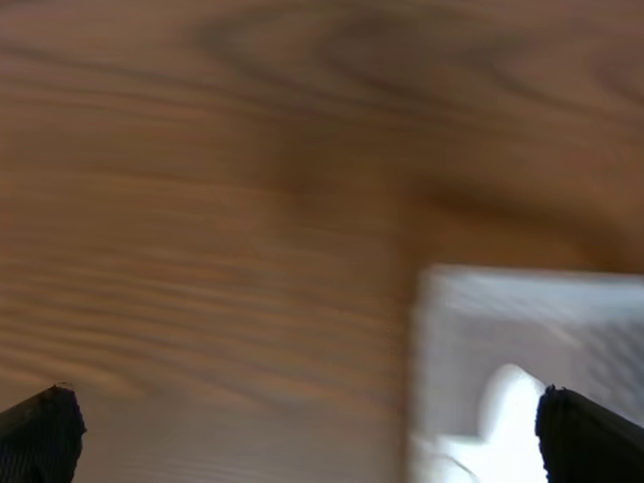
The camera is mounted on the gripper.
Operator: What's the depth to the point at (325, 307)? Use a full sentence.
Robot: The camera sees the point at (325, 307) at a depth of 0.316 meters.
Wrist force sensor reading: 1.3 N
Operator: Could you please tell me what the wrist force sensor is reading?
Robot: The wrist force sensor is reading 1.3 N.
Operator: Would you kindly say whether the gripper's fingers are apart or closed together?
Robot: They are apart.
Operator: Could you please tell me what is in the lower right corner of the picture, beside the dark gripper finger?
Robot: It is a blurry, pale grey and white object with a straight-edged corner, but I can't tell exactly what it is.
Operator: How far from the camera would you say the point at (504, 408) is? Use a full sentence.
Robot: Relative to the camera, the point at (504, 408) sits at a depth of 0.305 meters.
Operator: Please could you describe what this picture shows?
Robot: It is a blurry close view of a brown wood-grained surface with a pale grey and white object at the lower right and two dark gripper fingertips at the bottom corners.
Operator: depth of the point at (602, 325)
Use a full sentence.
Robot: The camera is separated from the point at (602, 325) by 0.316 meters.
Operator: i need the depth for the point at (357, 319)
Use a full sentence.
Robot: Measured from the camera, the point at (357, 319) is 0.315 meters away.
